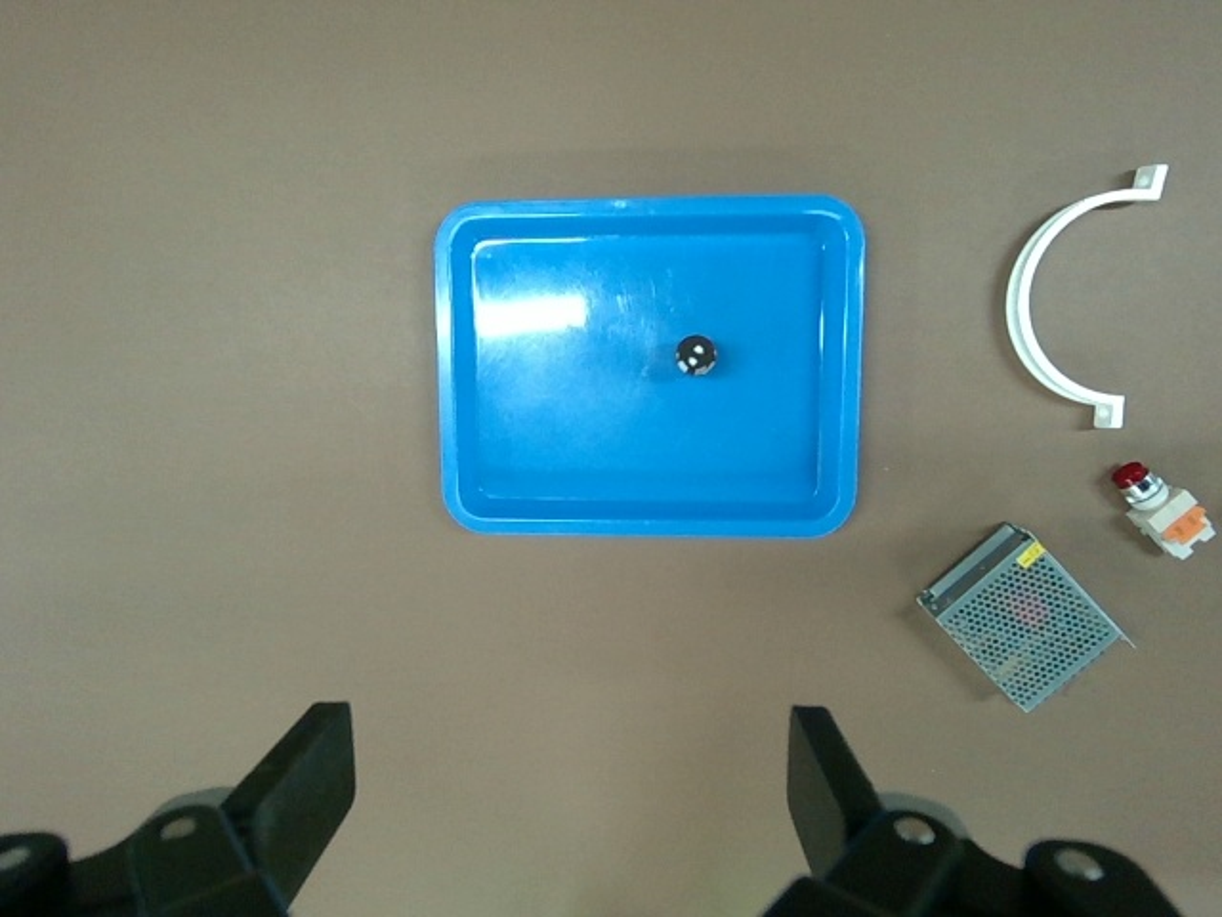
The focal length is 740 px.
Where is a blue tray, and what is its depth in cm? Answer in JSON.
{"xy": [579, 430], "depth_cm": 62.3}
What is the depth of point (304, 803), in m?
0.128
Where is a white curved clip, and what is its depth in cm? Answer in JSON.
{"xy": [1148, 182], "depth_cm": 56.1}
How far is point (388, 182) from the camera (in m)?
0.604
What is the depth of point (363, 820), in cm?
68.6
